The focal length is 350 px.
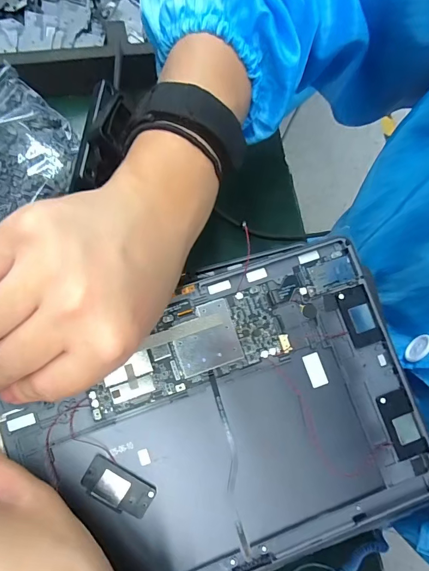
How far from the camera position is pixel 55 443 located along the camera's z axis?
18.1cm

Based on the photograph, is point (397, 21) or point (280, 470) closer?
point (280, 470)

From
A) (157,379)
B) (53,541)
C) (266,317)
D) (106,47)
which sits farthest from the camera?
(106,47)

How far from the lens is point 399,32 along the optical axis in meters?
0.235

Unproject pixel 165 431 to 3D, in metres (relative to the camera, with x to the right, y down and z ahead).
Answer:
(-0.029, 0.086, 0.196)

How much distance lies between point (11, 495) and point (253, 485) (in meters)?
0.132

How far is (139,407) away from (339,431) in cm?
12.3

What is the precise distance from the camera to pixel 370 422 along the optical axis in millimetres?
218

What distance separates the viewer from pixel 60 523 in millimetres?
136

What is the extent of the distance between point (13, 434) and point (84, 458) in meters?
0.041

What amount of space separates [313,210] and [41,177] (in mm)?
1032

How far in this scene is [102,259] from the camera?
13.7cm

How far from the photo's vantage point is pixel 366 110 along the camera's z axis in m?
0.298

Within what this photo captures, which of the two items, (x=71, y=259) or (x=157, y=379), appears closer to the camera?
(x=71, y=259)

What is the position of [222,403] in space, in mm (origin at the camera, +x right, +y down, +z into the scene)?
(4, 71, 204)

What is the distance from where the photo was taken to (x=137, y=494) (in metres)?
0.182

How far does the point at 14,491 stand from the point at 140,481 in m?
0.068

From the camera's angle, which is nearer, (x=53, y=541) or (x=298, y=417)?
(x=53, y=541)

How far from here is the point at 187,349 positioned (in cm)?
20.6

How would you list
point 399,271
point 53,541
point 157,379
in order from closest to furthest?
point 53,541 → point 157,379 → point 399,271

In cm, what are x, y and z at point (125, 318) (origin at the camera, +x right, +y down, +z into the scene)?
(-3.6, 1.4, 13.7)

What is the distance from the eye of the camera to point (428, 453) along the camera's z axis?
21.7cm

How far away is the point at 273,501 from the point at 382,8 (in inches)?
11.52
